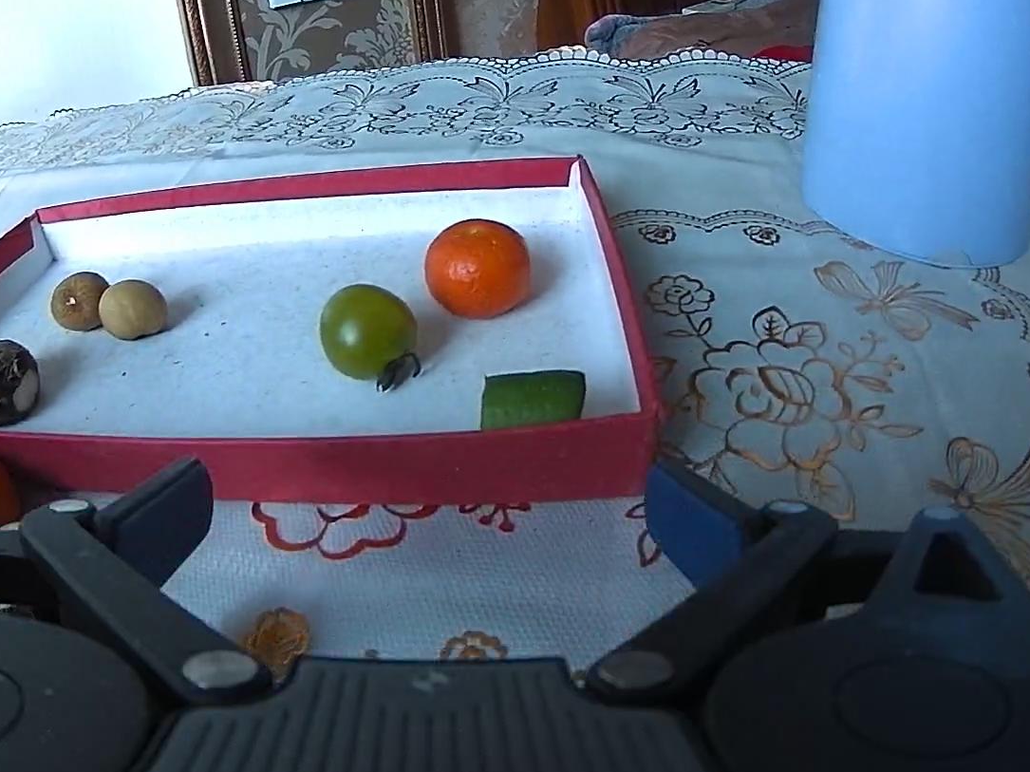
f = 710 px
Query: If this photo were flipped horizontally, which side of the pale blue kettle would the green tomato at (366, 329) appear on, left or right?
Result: right
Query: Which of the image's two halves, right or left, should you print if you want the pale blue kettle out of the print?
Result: left
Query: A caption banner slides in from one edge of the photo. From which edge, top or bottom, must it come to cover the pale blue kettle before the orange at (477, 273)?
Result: top
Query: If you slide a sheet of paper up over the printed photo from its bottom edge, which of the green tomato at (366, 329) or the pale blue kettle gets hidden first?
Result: the green tomato
